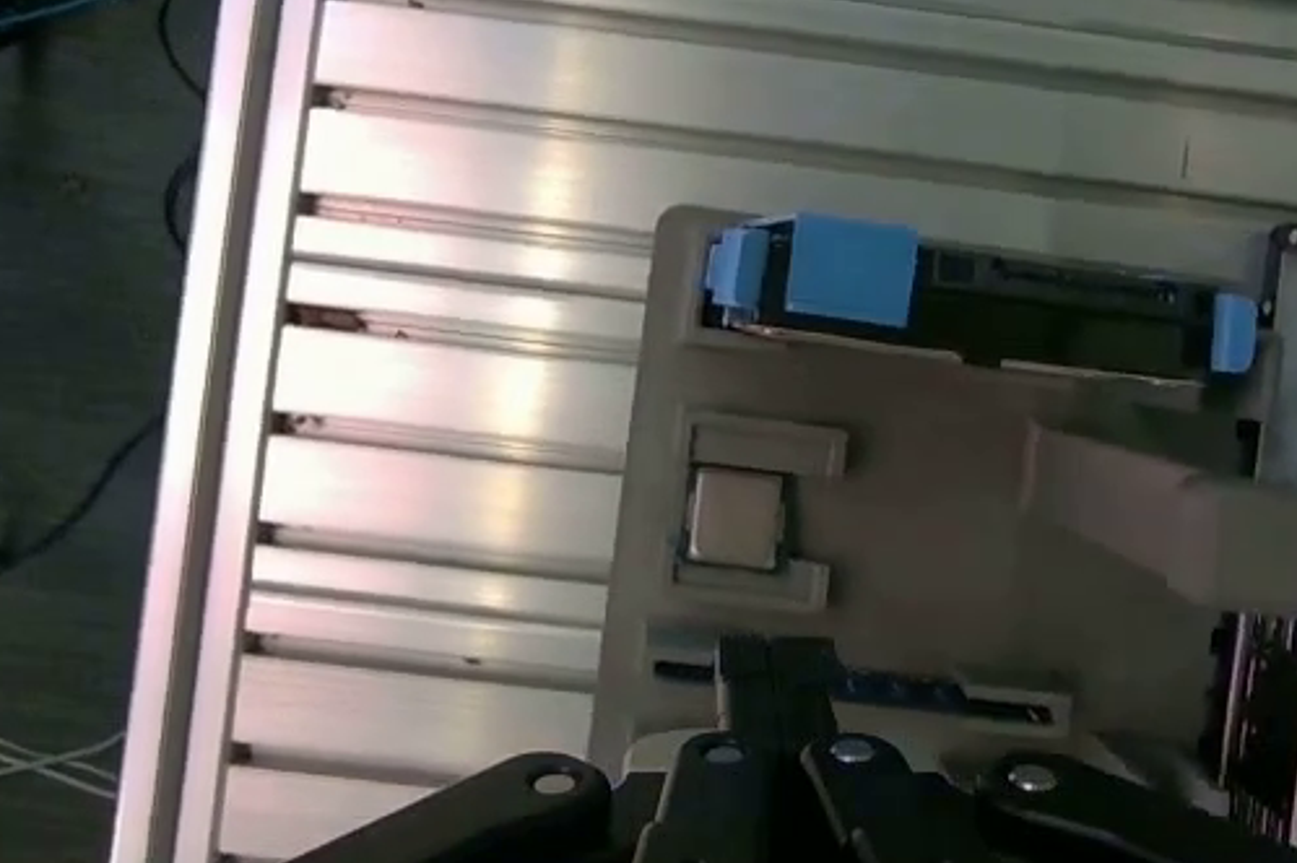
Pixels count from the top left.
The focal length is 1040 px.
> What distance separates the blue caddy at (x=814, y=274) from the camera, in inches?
~8.5 in
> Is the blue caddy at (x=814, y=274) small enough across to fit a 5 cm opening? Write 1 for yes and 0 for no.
1
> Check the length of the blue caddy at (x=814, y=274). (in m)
~0.116 m
